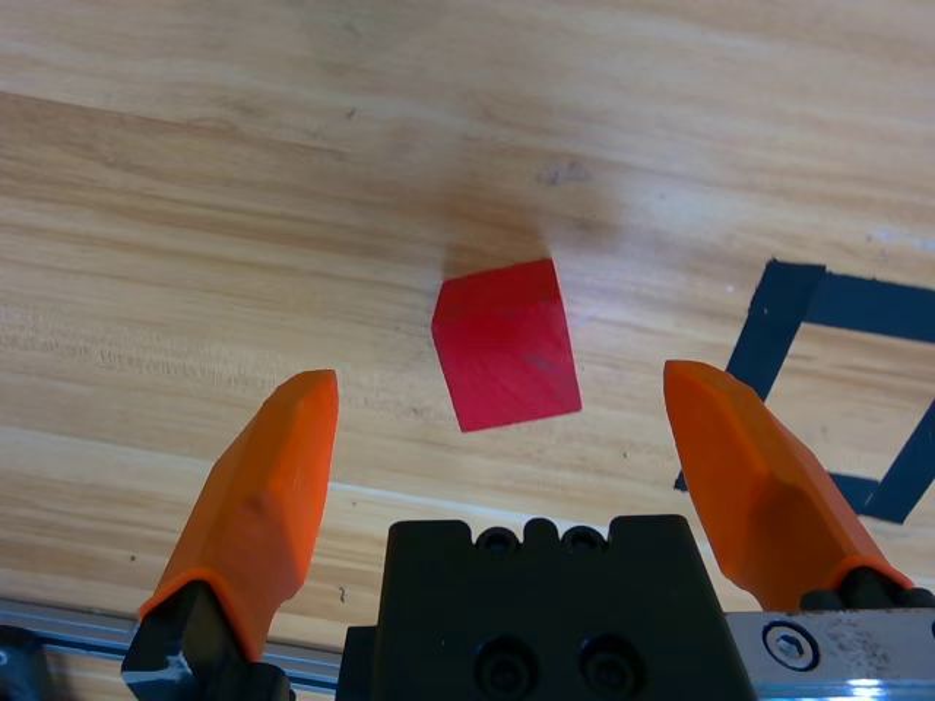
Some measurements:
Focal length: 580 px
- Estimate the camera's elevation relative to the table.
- roughly 196 mm
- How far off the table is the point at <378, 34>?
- roughly 0 mm
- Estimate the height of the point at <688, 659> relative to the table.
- roughly 155 mm
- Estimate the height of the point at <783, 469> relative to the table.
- roughly 115 mm
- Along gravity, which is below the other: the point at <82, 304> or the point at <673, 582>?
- the point at <82, 304>
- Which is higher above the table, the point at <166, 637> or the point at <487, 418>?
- the point at <166, 637>
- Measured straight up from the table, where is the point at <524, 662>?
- roughly 155 mm
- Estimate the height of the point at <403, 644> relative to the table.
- roughly 154 mm
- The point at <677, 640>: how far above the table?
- roughly 153 mm
